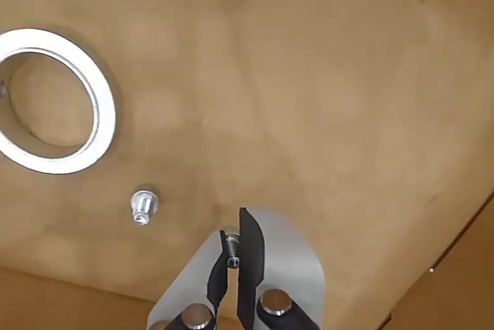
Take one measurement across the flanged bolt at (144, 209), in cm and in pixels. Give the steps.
Real span ≈ 1.6 cm
Endpoints: (144, 189), (144, 224)
Apparent span = 224 − 189 = 35 px
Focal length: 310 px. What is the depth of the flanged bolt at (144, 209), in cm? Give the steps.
Distance from the camera = focal length × real span ÷ apparent span = 310 × 1.6 ÷ 35 = 14.2 cm
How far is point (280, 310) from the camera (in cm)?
8.4
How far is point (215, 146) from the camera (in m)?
0.139
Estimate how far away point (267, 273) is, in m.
0.095
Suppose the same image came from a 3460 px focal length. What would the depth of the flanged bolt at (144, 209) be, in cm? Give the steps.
Distance from the camera = focal length × real span ÷ apparent span = 3460 × 1.6 ÷ 35 = 158.2 cm
